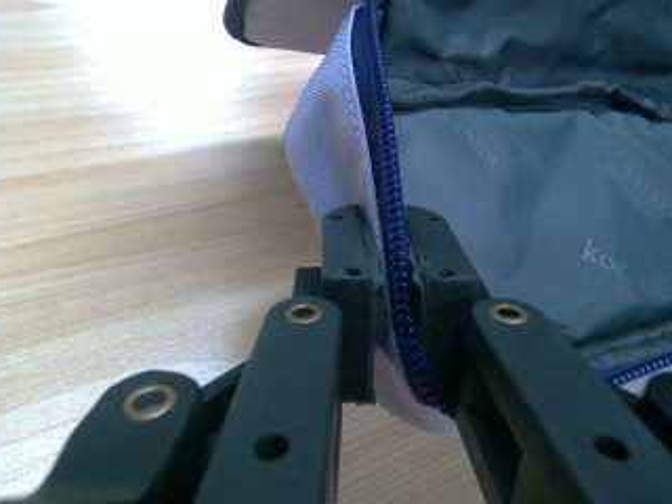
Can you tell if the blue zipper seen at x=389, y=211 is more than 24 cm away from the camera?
No
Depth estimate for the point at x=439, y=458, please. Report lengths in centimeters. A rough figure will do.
18 cm
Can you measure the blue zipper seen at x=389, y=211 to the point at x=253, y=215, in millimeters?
130 mm
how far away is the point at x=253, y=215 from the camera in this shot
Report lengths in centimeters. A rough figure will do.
22 cm
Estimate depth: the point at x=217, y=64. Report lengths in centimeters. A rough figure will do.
27 cm
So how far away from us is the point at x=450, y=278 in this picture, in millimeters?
83 mm
